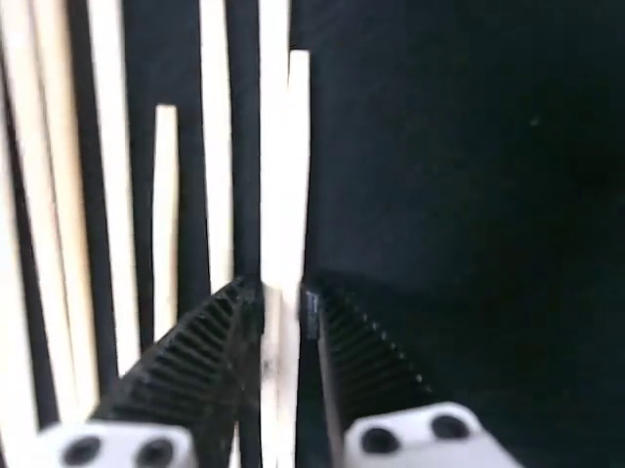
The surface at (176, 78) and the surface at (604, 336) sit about 13.7 centimeters from each other.
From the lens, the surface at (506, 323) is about 12.7 centimeters away.
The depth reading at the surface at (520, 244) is 11.7 centimeters.
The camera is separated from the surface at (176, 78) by 10.0 centimeters.
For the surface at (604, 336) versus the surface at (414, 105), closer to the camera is the surface at (414, 105).
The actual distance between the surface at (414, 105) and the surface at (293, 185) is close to 3.4 centimeters.
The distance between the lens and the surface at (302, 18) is 9.4 centimeters.
